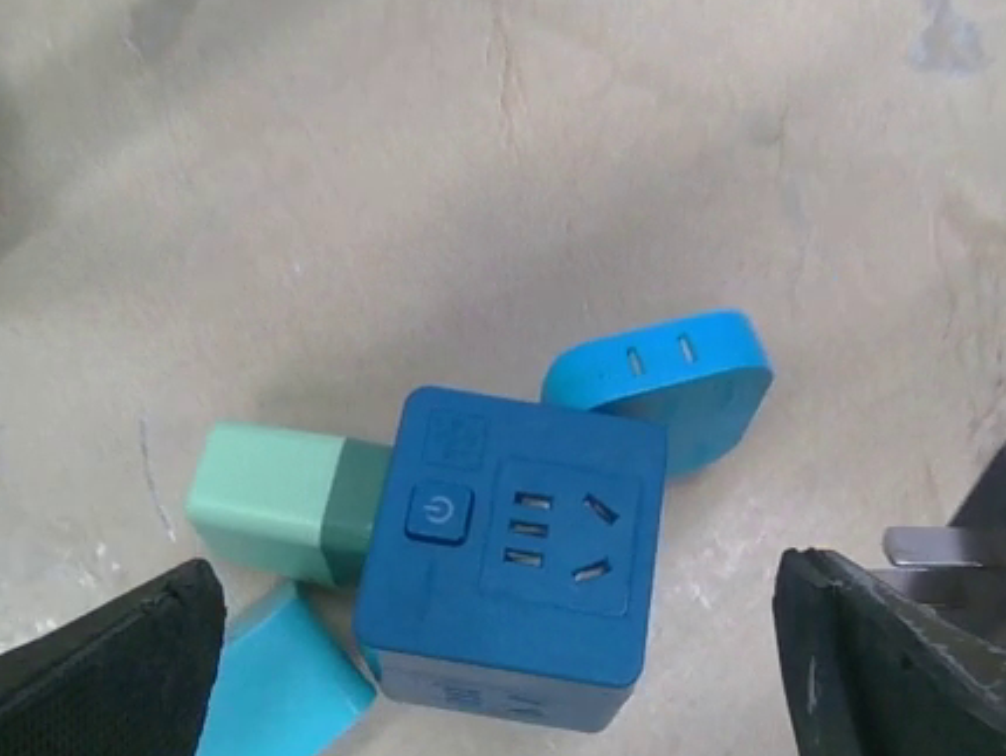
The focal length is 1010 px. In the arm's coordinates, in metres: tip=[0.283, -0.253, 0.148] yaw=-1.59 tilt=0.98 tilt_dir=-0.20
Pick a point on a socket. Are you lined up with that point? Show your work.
Socket: pixel (506, 558)
Where the gripper would land, going straight down: (452, 552)
Offset right in the image ≈ 0.011 m
Offset up in the image ≈ -0.002 m
Image right, in the arm's axes = (cos(yaw), sin(yaw)) = (cos(-1.59), sin(-1.59)) = (-0.019, -1.000)
Image up, in the arm's axes = (-sin(yaw), cos(yaw)) = (1.000, -0.019)
Move = offset right × image right + offset up × image up = 0.011 × (-0.019, -1.000) + (-0.002) × (1.000, -0.019) = (-0.002, -0.011) m
Target = tip + move = (0.283, -0.253) + (-0.002, -0.011) = (0.281, -0.264) m
Distance to move = √((-0.002)² + (-0.011)²) = 0.011 m
Lined up (within 0.02 m)? 0.011 < 0.02, so yes
